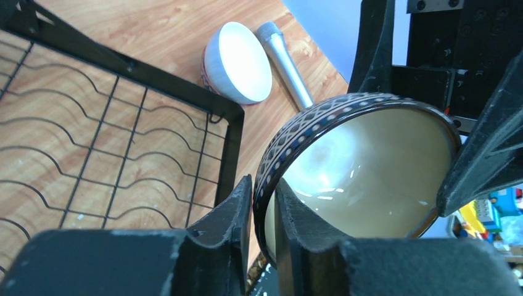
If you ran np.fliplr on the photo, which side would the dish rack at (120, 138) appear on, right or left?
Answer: right
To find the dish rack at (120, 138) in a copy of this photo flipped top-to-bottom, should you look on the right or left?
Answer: left
